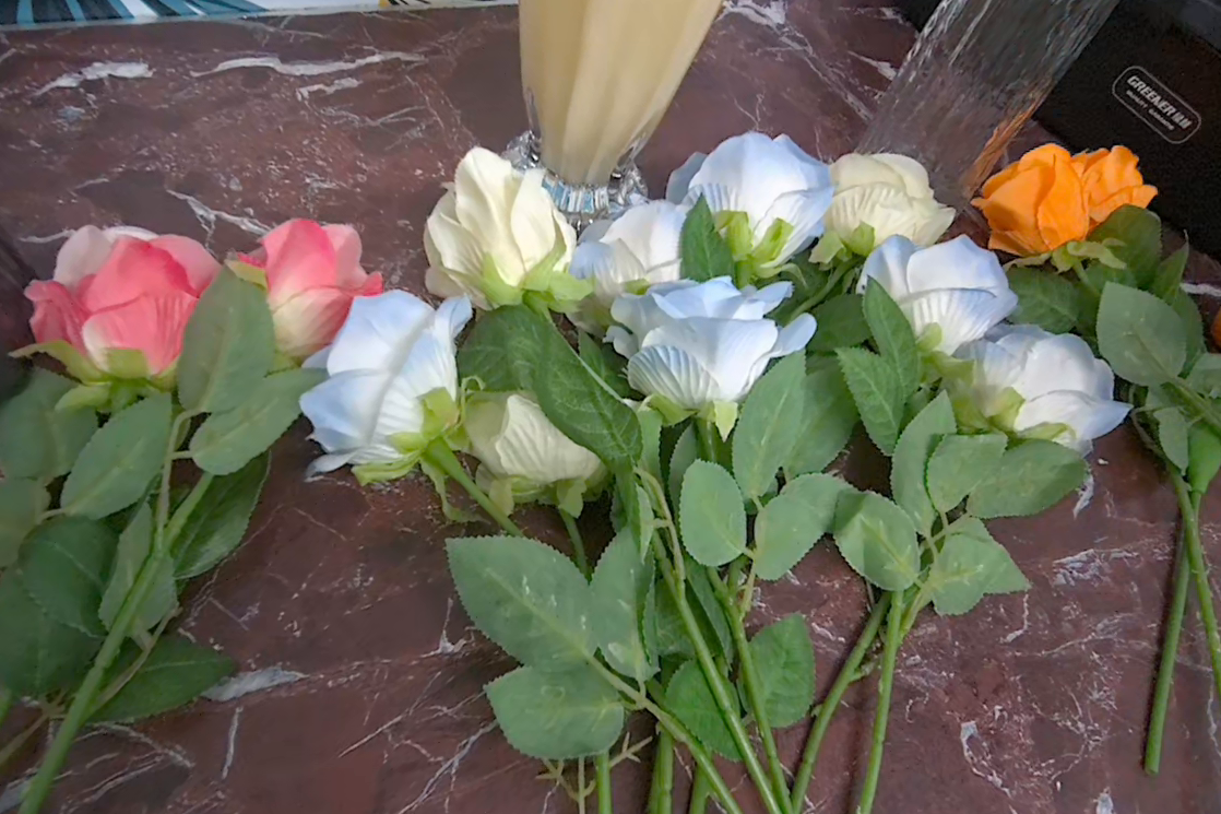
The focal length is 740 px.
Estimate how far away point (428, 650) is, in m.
0.291
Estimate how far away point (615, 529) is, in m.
0.295
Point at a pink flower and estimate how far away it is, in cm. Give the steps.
Position in the image: (308, 261)
Opposite edges: (268, 304), (360, 255)
Size in the image = sqrt((360 - 268)^2 + (304 - 255)^2) = 104 px
True size ≈ 4.6 cm
Depth = focal length * true size / size in the image = 740 * 4.6 / 104 = 32.7 cm
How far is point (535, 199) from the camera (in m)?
0.323
